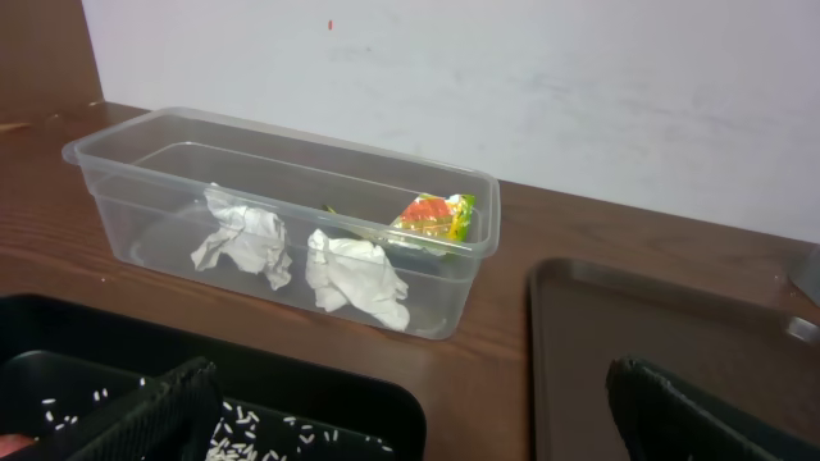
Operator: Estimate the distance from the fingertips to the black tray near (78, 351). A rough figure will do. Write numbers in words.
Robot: Twenty-seven centimetres.
